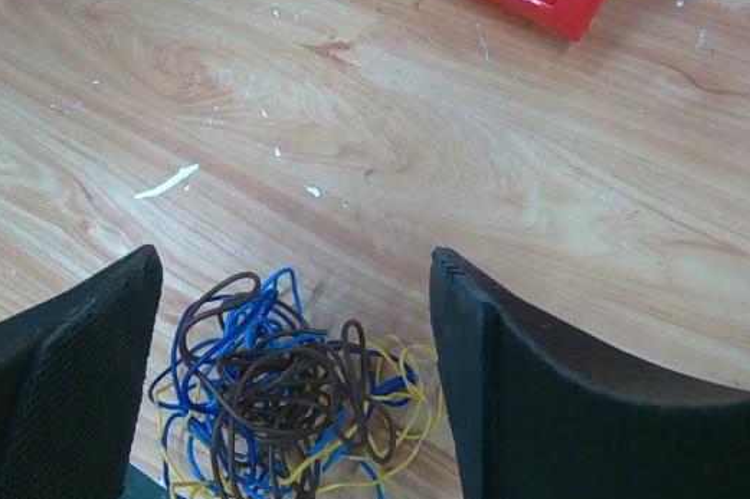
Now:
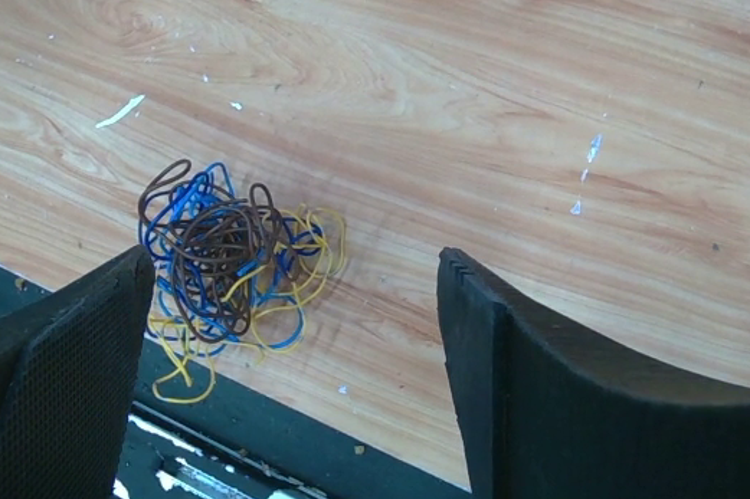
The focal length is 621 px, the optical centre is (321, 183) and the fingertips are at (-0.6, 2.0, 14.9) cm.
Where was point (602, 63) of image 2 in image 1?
out of view
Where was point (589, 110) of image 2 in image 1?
out of view
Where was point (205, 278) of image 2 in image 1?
[260, 446]
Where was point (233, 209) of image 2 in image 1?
[307, 346]
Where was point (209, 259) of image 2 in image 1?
[269, 420]
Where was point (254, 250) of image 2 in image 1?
[331, 412]
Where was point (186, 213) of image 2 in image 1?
[242, 344]
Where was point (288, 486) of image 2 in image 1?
out of view
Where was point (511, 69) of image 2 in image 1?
[686, 183]
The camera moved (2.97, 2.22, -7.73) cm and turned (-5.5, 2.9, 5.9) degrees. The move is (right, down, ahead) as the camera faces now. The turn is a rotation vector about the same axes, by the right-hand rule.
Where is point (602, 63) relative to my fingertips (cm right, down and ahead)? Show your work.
Match in image 1: out of view, so can't triangulate
Depth ~ 31.8 cm
Right of the camera = (x - centre x) * depth / focal length = (602 - 321) * 31.8 / 621 = 14.4 cm
Down from the camera = (y - centre y) * depth / focal length = (63 - 183) * 31.8 / 621 = -6.1 cm
From the fingertips = (right, down, depth) - fingertips = (14.4, -6.1, 31.8) - (-0.6, 2.0, 14.9) = (15.0, -8.1, 16.9) cm
Would closing now pinch that exact spot? no
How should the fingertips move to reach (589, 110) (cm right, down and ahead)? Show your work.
Match in image 1: out of view, so can't triangulate
Depth ~ 31.5 cm
Right of the camera = (x - centre x) * depth / focal length = (589 - 321) * 31.5 / 621 = 13.6 cm
Down from the camera = (y - centre y) * depth / focal length = (110 - 183) * 31.5 / 621 = -3.7 cm
From the fingertips = (right, down, depth) - fingertips = (13.6, -3.7, 31.5) - (-0.6, 2.0, 14.9) = (14.2, -5.7, 16.6) cm
Would closing now pinch that exact spot? no
